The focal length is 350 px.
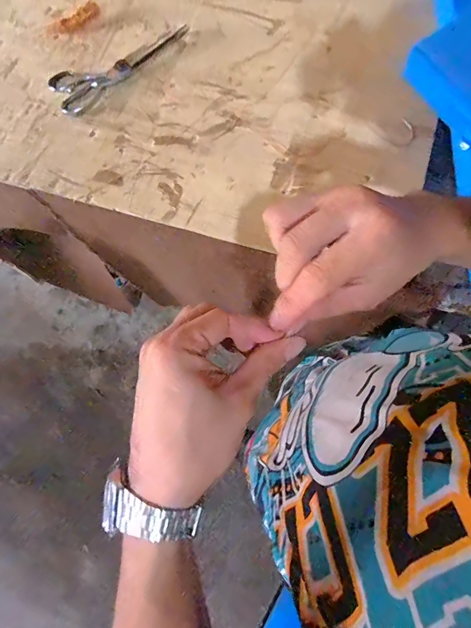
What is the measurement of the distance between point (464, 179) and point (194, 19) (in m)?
0.522

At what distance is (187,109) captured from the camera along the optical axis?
57.1 cm

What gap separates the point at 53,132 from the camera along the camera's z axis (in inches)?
22.66

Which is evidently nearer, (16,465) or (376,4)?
(376,4)

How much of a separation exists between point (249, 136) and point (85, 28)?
35.4 centimetres

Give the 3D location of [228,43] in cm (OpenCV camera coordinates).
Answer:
(-1.3, -45.9, 58.8)

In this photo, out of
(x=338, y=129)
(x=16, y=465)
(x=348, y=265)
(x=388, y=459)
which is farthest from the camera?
(x=16, y=465)

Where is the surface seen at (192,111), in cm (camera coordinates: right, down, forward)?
(-7.0, -33.4, 57.1)

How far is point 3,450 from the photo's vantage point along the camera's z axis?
1.408 m

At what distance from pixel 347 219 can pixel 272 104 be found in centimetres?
49.4

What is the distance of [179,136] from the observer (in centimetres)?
56.1

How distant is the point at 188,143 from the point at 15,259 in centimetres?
93.1

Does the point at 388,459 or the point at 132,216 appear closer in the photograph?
the point at 388,459

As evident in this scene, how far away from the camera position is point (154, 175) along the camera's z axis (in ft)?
1.801

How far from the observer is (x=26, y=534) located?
4.580ft

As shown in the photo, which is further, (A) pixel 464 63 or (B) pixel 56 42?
(B) pixel 56 42

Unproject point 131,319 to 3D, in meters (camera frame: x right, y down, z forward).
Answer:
(-0.414, 0.020, 1.386)

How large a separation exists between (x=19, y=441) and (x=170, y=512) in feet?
5.270

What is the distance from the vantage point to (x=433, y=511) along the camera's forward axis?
193mm

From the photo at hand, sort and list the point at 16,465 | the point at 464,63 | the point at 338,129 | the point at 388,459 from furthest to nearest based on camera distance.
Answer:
1. the point at 16,465
2. the point at 338,129
3. the point at 464,63
4. the point at 388,459

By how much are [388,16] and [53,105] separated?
0.596 meters

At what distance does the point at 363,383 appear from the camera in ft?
1.075

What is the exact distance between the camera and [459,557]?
0.166m
